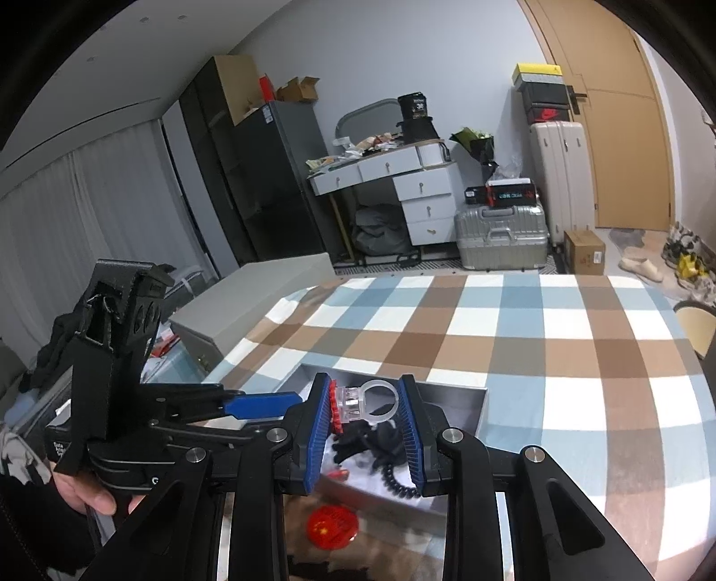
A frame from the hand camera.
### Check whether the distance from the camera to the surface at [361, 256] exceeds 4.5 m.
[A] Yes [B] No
B

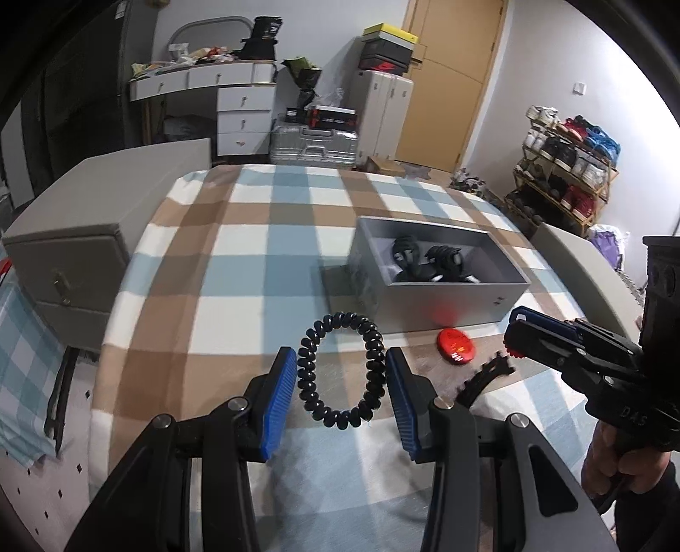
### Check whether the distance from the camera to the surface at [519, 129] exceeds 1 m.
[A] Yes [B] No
A

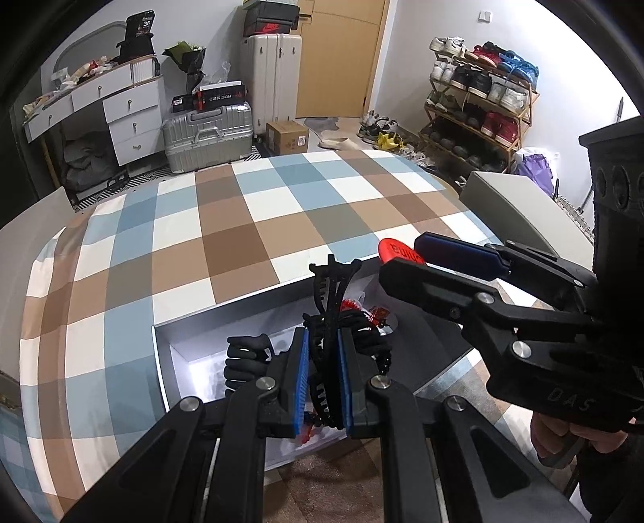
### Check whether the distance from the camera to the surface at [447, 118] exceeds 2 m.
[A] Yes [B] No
B

